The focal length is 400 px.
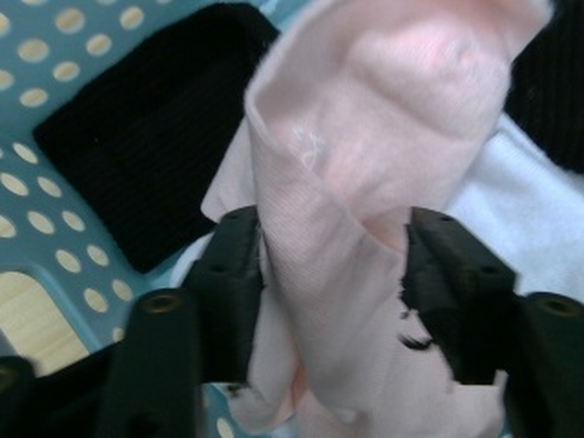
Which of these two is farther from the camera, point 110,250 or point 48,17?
point 110,250

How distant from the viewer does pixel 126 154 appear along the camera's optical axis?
15.2cm

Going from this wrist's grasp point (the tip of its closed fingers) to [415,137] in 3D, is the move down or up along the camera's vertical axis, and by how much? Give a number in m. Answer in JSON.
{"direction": "up", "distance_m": 0.027}

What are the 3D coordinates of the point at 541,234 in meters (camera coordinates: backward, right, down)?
(-0.113, 0.073, 0.005)

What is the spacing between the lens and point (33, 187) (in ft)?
0.44

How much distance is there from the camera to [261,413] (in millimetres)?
118

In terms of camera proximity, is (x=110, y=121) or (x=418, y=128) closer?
(x=418, y=128)

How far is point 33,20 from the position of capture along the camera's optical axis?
11.7 centimetres

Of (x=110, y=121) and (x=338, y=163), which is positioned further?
(x=110, y=121)

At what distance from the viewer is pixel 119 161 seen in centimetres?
15.2

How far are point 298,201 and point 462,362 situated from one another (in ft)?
0.14

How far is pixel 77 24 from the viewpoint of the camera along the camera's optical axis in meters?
0.13

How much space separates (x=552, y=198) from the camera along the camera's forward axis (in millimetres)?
108

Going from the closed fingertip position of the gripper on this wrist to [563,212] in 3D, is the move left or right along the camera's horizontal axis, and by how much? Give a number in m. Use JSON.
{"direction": "right", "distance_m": 0.065}

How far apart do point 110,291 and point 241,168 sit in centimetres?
6.3

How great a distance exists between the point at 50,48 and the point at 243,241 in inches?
4.01

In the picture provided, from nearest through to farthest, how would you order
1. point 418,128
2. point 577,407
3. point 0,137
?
point 577,407
point 418,128
point 0,137

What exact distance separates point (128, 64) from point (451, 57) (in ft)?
0.38

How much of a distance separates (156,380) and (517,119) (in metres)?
0.12

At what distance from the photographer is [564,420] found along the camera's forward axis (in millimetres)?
49

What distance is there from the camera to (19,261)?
108 mm

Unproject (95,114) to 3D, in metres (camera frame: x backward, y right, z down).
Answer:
(-0.151, -0.074, -0.040)

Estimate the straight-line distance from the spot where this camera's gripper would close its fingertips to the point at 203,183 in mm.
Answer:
63

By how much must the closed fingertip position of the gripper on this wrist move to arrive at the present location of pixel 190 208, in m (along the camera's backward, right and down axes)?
(-0.038, -0.050, -0.011)

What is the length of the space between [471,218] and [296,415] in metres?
0.09

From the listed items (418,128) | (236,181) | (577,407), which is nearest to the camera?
(577,407)

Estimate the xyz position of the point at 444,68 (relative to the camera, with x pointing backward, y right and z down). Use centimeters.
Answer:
(-8.7, 3.4, -3.3)
